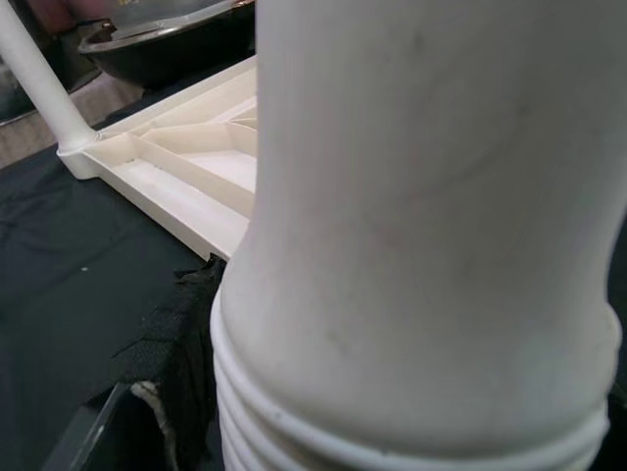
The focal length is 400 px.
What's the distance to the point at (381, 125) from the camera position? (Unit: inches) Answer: Approximately 2.1 inches.
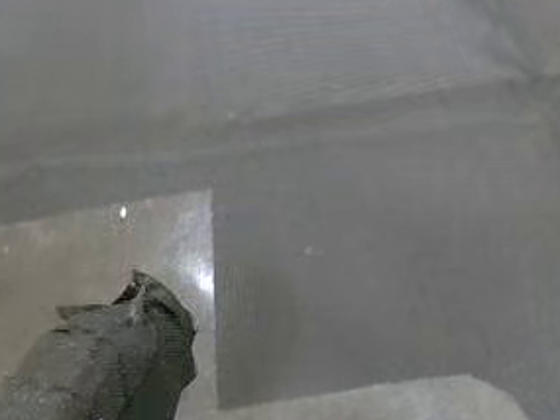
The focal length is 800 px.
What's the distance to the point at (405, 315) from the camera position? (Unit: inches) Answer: Approximately 5.8 inches.
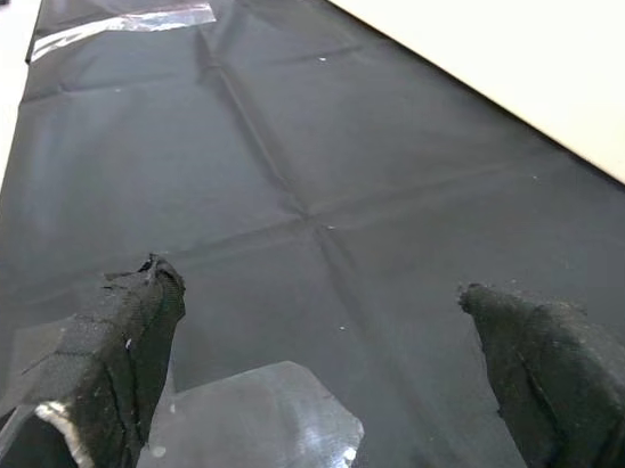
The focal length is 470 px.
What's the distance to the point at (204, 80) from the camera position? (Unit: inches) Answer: Approximately 14.0 inches.
